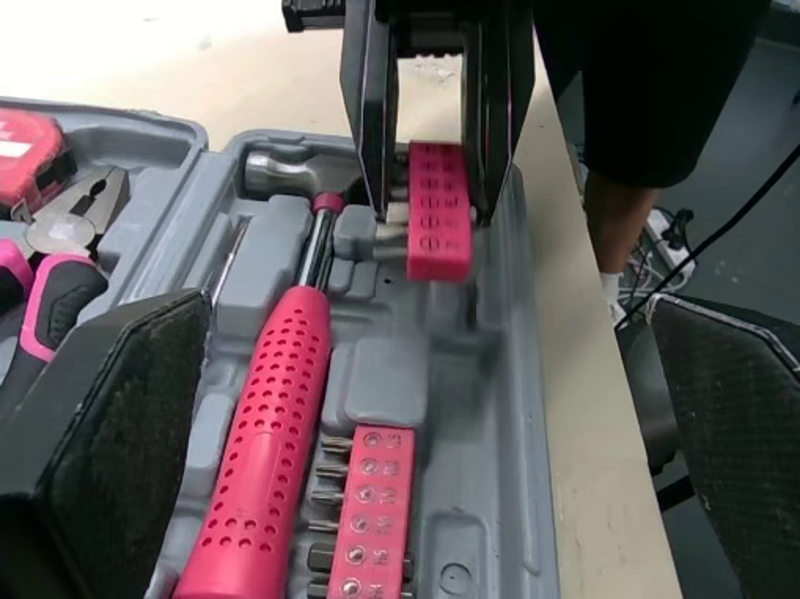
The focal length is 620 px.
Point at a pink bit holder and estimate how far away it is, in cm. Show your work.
Location: (376, 514)
Edge pixels: (341, 512), (408, 520)
Apparent size = sqrt((408 - 341)^2 + (520 - 512)^2) = 67 px
Real size: about 1.7 cm
Distance from the camera = focal length * real size / apparent size = 620 * 1.7 / 67 = 15.7 cm
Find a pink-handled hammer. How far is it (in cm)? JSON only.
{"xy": [266, 458], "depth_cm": 15.7}
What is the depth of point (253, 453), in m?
0.158
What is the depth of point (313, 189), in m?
0.239
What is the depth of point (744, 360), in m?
0.075
